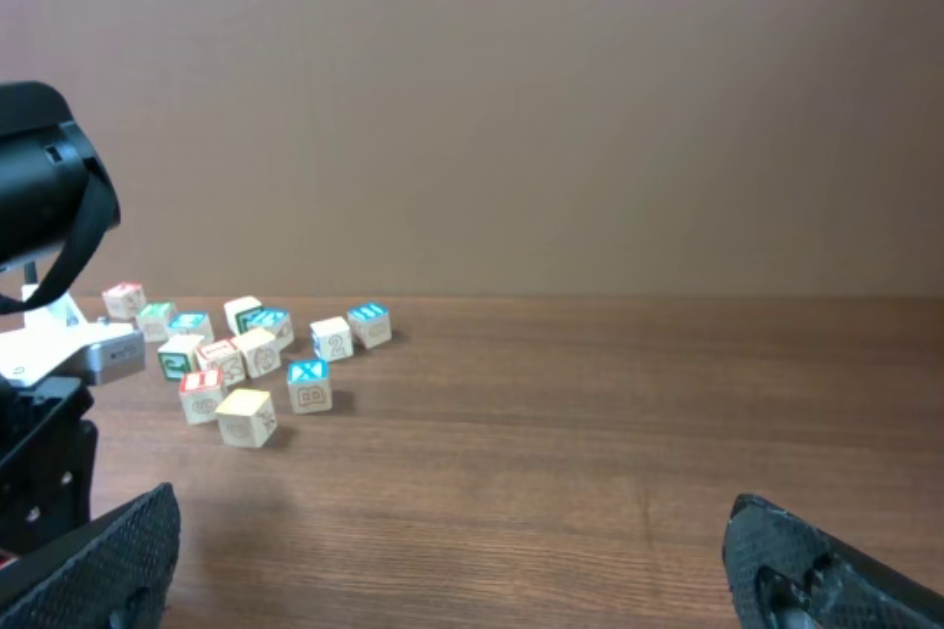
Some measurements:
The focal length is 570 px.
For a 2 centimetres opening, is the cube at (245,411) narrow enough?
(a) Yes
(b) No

(b) No

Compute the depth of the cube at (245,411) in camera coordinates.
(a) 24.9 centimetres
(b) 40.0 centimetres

(b) 40.0 centimetres

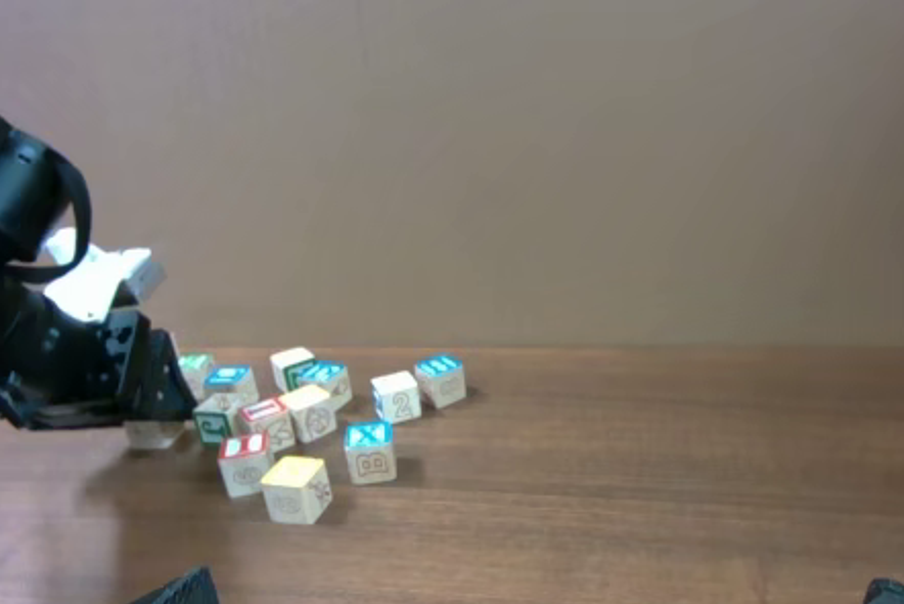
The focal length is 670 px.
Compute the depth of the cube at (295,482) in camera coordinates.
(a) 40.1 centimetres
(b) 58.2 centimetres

(a) 40.1 centimetres

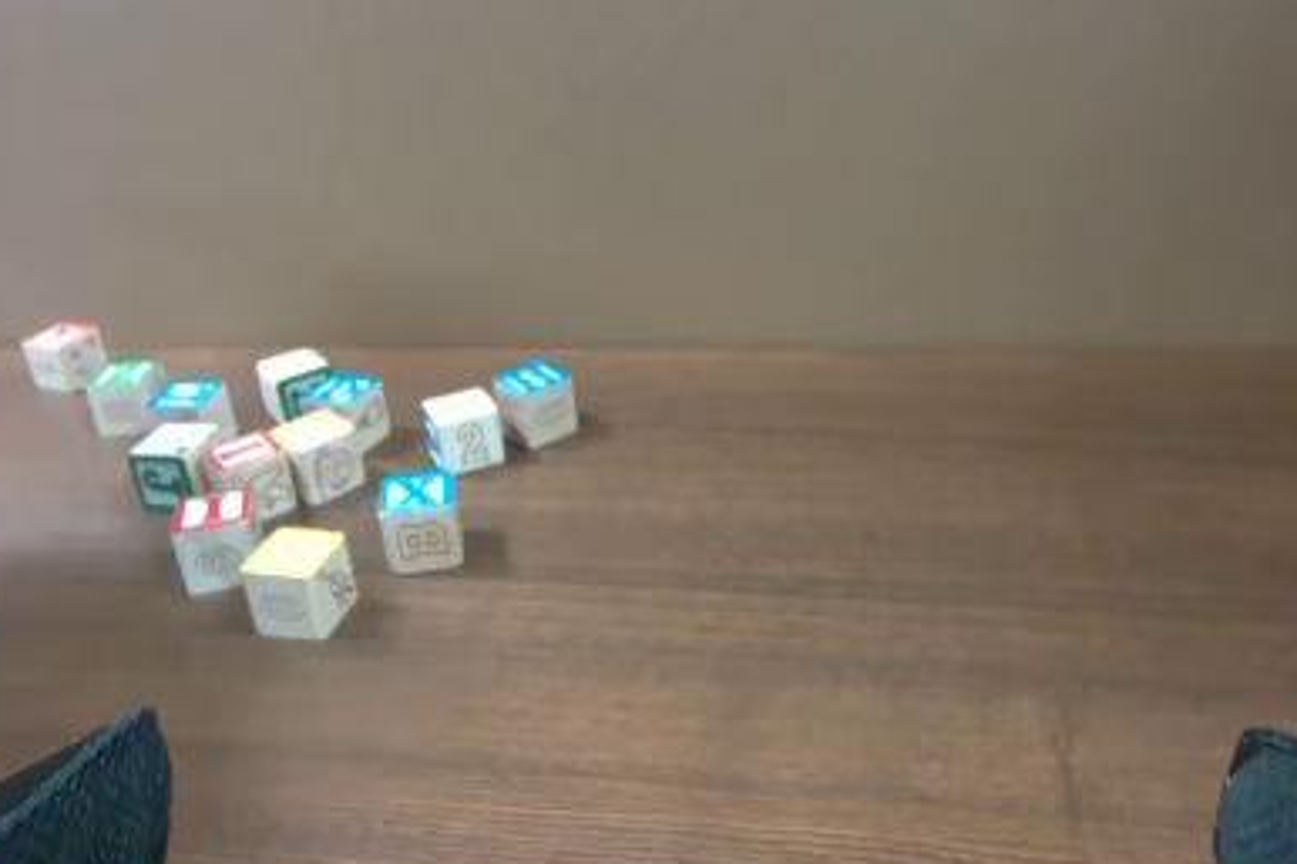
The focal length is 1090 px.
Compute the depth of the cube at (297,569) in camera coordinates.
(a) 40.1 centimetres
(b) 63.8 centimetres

(a) 40.1 centimetres

